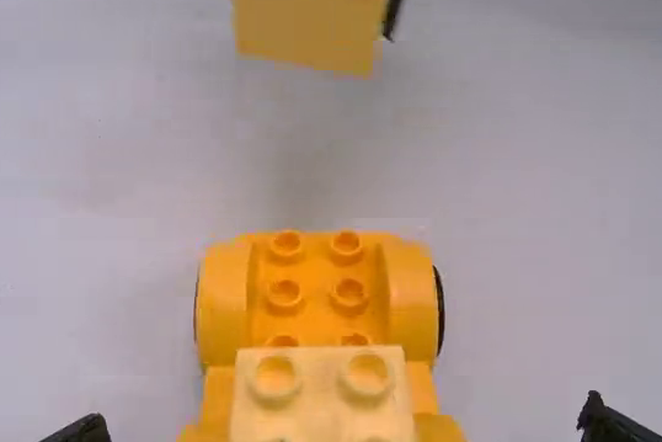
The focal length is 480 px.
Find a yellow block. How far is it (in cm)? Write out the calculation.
Location: (313, 14)
Endpoints: (234, 18), (382, 18)
Apparent size = 382 − 234 = 148 px
Actual size ≈ 3.3 cm
Distance = focal length × actual size ÷ apparent size = 480 × 3.3 ÷ 148 = 10.7 cm
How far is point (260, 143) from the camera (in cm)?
19.7
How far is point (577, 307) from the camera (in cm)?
15.2
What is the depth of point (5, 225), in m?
0.161
